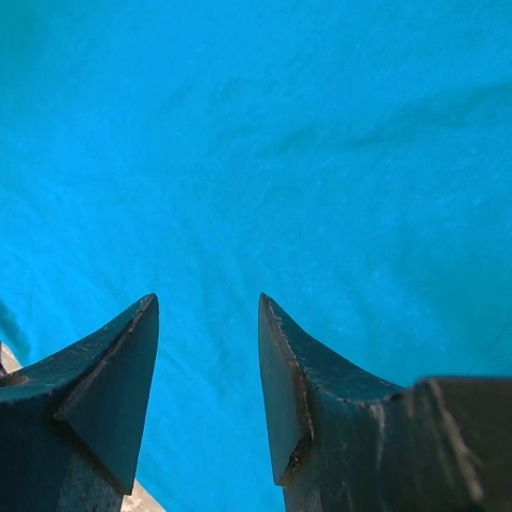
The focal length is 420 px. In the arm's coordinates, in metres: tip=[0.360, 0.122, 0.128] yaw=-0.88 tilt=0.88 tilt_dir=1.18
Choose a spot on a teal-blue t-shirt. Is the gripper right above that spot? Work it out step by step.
Teal-blue t-shirt: at (342, 159)
Spot straight below the gripper: (311, 264)
Error right in the image ≈ 0.017 m
Error up in the image ≈ 0.060 m
Image right, in the arm's axes = (cos(yaw), sin(yaw)) = (cos(-0.88), sin(-0.88)) = (0.637, -0.771)
Image up, in the arm's axes = (-sin(yaw), cos(yaw)) = (0.771, 0.637)
Move = error right × image right + error up × image up = 0.017 × (0.637, -0.771) + 0.060 × (0.771, 0.637) = (0.057, 0.025) m
Goal = tip + move = (0.360, 0.122) + (0.057, 0.025) = (0.417, 0.147) m
Length of the move = √(0.057² + 0.025²) = 0.062 m
Lined up (within 0.02 m)? 0.062 ≥ 0.02, so no
